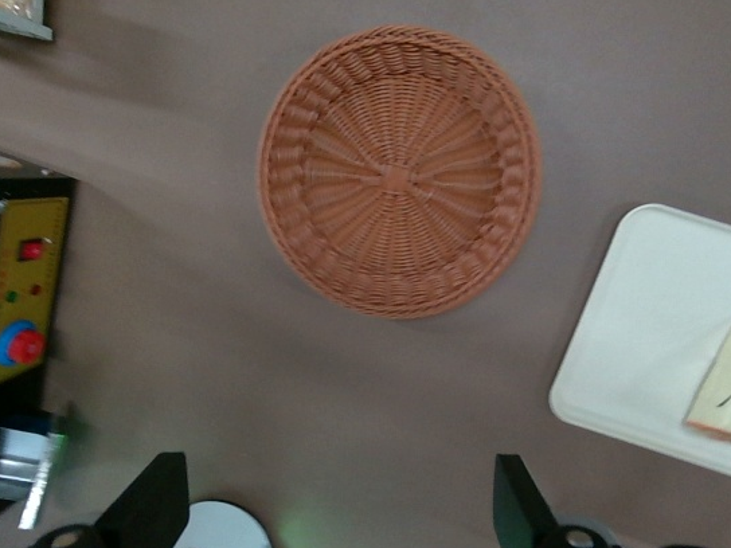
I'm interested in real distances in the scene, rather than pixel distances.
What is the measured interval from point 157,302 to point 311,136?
0.291 metres

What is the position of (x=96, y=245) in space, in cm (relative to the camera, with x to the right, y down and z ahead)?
(-33.9, -3.6, 66.9)

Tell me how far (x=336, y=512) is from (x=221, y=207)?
423 mm

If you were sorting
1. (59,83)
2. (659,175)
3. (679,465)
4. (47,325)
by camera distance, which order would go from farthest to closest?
(47,325) → (59,83) → (679,465) → (659,175)

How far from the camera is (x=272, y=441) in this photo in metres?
0.681

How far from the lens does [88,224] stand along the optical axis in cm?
66.5

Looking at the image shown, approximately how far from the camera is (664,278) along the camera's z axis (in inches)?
21.98

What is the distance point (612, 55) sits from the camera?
53.0cm

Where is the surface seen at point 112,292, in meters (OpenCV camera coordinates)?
(-0.324, 0.024, 0.678)

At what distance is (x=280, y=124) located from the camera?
0.551m

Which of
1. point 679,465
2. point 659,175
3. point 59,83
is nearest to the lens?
point 659,175

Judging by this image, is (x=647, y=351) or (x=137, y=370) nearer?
(x=647, y=351)

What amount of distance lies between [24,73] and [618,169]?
69.3 cm

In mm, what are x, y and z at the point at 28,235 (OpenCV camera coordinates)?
(-380, -43, 602)

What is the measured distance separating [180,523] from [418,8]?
54.7 centimetres

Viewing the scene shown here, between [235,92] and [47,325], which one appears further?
[47,325]

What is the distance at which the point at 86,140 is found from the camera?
25.40 inches

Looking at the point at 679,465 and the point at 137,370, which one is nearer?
the point at 679,465

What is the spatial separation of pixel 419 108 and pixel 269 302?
288mm

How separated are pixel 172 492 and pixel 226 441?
1.947ft

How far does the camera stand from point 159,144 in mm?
630

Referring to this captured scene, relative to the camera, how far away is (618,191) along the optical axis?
55.2 centimetres

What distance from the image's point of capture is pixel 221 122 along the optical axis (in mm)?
613
